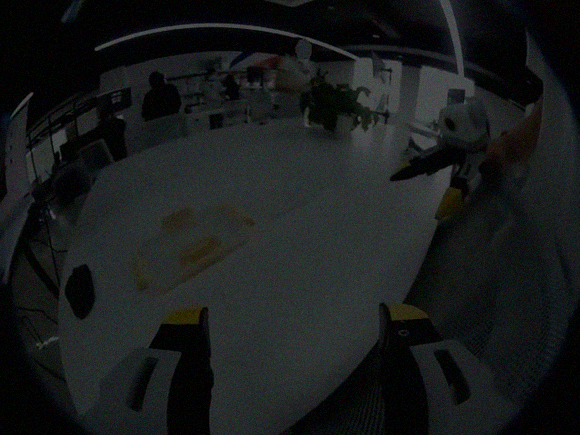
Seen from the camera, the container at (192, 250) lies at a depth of twenty-one centimetres.
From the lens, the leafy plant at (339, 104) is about seventy-one centimetres away.
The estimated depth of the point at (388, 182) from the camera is forty-six centimetres.
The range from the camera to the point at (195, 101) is three hundred forty-one centimetres.
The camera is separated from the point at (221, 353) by fourteen centimetres.
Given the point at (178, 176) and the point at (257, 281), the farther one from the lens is the point at (178, 176).
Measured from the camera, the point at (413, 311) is eight centimetres away.
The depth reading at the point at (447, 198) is nineteen centimetres.
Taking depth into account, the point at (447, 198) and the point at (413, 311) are eighteen centimetres apart.
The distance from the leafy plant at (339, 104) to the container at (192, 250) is eighty centimetres.
